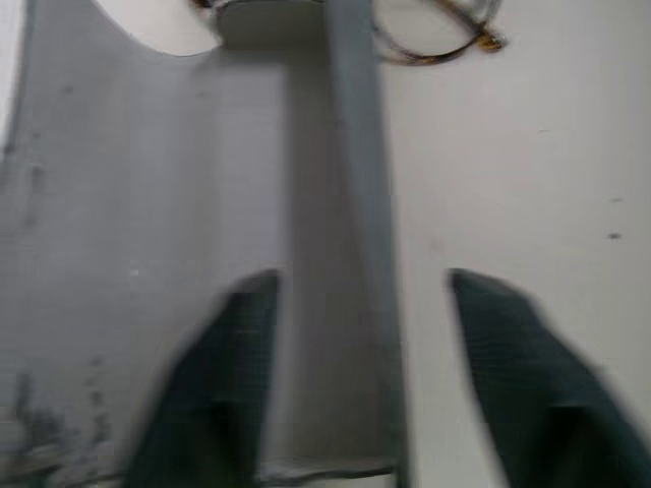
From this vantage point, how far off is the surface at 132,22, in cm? 16.2 centimetres.
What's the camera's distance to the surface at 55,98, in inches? 6.2 inches.
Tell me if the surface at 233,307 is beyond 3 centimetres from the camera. Yes.
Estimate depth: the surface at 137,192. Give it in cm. 14.4 centimetres.
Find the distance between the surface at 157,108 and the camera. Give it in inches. 5.9 inches.
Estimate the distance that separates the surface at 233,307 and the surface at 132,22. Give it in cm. 14.6 centimetres.
